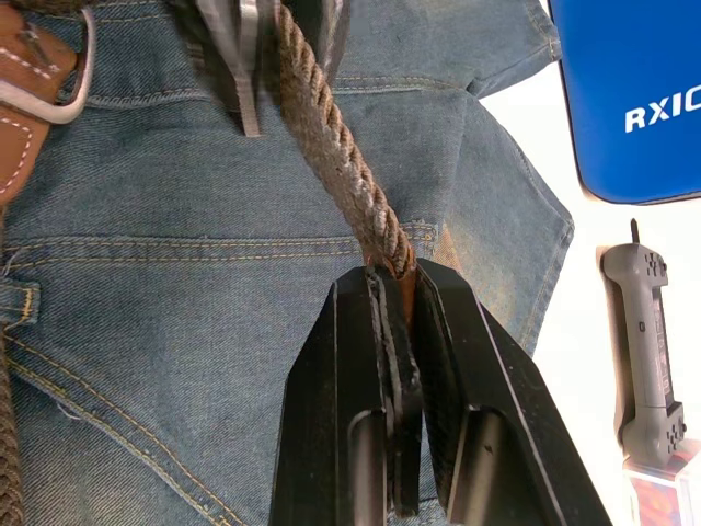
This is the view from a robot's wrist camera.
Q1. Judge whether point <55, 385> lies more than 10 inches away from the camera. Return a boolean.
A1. false

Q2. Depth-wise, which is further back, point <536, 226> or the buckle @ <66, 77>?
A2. point <536, 226>

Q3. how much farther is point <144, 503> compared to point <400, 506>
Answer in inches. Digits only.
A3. 3.6

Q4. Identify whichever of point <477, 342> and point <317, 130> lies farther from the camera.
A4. point <317, 130>

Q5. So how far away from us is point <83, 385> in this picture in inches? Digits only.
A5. 5.9

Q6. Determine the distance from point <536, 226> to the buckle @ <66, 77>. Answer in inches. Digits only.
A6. 13.0

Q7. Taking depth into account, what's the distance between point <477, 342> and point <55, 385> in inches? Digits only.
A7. 5.7

